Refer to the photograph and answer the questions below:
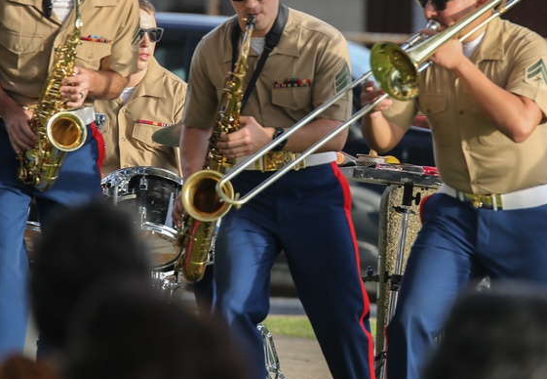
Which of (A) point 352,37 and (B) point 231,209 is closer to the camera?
(B) point 231,209

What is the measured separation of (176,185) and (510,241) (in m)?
3.06

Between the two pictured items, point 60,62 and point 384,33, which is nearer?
point 60,62

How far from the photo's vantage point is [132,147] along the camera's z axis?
14.3 metres

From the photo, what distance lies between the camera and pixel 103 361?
424cm

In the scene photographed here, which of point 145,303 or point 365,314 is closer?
point 145,303

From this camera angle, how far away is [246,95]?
10406mm

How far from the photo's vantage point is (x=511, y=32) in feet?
32.1

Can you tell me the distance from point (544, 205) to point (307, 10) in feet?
77.3

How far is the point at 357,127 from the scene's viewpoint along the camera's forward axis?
17058 millimetres

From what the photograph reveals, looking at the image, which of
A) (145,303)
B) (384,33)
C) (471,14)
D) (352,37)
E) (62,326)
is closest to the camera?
(145,303)

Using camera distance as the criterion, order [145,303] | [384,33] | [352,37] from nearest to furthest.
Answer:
1. [145,303]
2. [352,37]
3. [384,33]

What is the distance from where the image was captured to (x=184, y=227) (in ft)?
35.6

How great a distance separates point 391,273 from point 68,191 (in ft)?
7.36

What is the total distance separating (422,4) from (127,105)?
4.91 meters

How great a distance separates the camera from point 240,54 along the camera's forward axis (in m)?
10.3

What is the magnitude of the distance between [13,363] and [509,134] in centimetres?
384

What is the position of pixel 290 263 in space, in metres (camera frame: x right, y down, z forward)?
(0.06, 0.28, 10.20)

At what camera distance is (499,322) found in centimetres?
454

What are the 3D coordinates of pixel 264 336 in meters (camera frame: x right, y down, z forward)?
(-0.04, 0.64, 11.67)

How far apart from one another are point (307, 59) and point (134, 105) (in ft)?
13.6

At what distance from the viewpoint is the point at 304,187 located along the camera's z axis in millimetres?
10132

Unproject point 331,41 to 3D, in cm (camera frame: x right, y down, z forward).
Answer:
(22, -57, 1036)
